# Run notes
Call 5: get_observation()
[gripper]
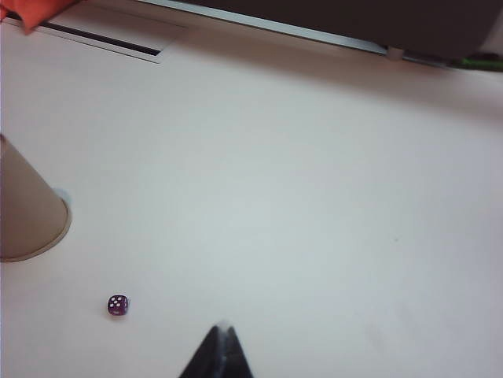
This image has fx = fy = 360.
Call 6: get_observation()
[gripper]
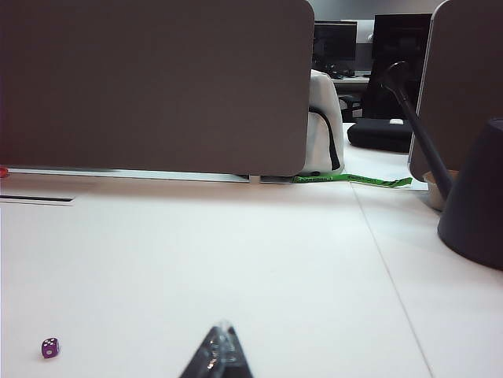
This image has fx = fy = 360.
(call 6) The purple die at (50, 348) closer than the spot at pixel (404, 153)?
yes
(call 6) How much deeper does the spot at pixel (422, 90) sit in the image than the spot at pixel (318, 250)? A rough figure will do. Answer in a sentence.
Seen from the camera, the spot at pixel (422, 90) lies further off than the spot at pixel (318, 250) by about 15 centimeters.
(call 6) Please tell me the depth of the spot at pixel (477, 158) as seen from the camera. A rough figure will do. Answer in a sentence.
By my estimate, the spot at pixel (477, 158) is 47 centimeters from the camera.
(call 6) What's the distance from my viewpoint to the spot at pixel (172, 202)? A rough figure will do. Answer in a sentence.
The distance between the camera and the spot at pixel (172, 202) comes out to 65 centimeters.
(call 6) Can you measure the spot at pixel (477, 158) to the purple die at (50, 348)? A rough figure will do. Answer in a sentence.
From the spot at pixel (477, 158) to the purple die at (50, 348) it is 53 centimeters.
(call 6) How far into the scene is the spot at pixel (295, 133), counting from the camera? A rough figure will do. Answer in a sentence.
The camera is separated from the spot at pixel (295, 133) by 69 centimeters.
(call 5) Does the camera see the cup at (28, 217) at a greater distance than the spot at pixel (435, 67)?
no
